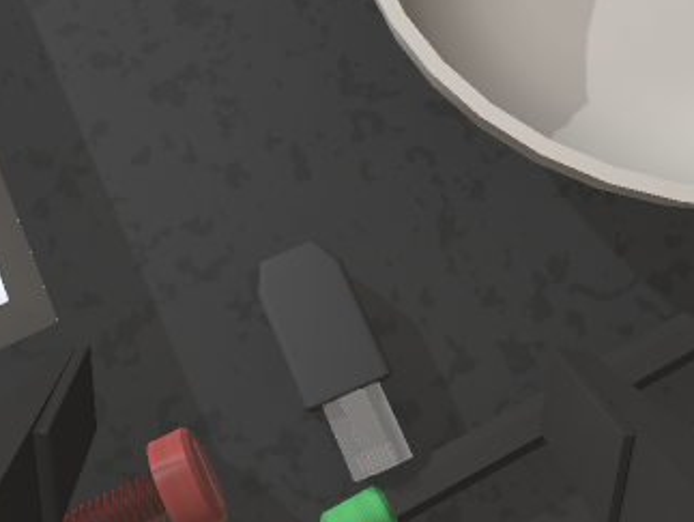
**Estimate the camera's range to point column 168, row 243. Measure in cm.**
15.7 cm

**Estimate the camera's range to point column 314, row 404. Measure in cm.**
13.9 cm

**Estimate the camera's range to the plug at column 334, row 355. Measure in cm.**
14.1 cm

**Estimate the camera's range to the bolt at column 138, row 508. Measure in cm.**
13.2 cm

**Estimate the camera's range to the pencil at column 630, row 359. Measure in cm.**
14.7 cm

